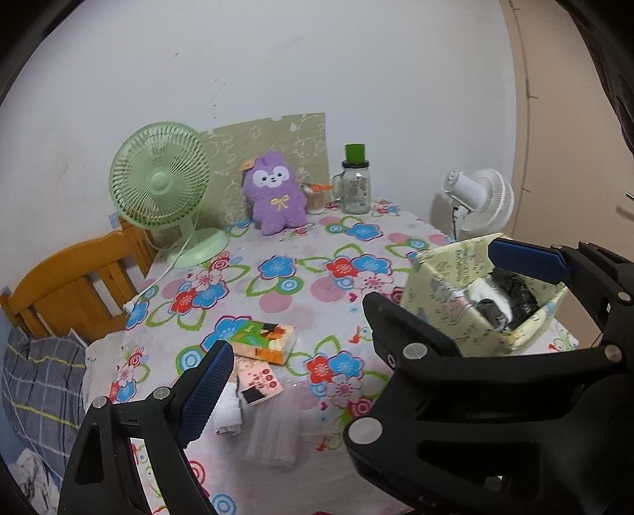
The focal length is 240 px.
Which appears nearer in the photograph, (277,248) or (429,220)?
(277,248)

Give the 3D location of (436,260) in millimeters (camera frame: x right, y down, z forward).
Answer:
(148, -21, 286)

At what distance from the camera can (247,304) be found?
15.08 inches

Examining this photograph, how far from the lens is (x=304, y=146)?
0.63 m

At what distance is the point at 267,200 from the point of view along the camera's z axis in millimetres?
556

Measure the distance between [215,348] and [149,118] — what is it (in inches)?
26.67

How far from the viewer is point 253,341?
27.4 centimetres

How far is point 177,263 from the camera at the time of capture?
0.50 meters

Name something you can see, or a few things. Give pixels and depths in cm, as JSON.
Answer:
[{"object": "table", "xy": [300, 304], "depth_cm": 37.4}, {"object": "white roll", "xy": [230, 412], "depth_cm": 21.6}, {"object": "pink card", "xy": [260, 383], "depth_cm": 24.6}, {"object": "tissue pack", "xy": [263, 341], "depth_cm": 27.5}]

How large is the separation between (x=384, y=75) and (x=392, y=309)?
821mm

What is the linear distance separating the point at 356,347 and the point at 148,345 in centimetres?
32.7

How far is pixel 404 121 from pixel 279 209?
53.8cm

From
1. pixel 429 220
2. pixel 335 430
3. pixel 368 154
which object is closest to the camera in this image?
pixel 335 430

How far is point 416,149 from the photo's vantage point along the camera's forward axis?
0.74 meters

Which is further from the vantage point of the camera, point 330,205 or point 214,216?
point 330,205

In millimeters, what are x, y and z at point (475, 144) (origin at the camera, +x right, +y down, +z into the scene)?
(684, -584, 792)

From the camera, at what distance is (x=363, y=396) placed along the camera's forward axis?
0.24 m

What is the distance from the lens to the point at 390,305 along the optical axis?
91 mm
